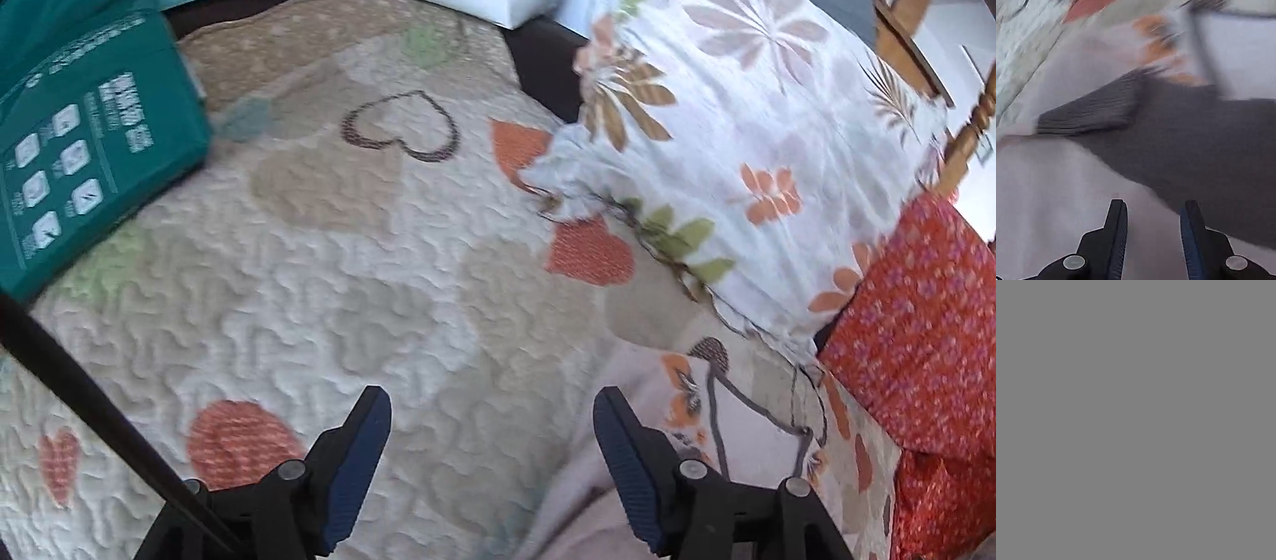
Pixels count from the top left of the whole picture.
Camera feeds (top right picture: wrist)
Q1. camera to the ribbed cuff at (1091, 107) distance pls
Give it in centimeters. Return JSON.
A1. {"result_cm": 21}

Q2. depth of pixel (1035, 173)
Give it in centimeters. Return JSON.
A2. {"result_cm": 20}

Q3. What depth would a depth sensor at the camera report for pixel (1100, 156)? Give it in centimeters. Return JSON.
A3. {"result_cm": 19}

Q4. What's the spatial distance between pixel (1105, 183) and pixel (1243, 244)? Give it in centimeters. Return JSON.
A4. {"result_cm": 9}

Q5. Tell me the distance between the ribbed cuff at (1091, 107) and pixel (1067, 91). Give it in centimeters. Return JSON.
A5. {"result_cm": 4}

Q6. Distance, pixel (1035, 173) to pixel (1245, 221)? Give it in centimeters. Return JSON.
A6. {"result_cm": 14}

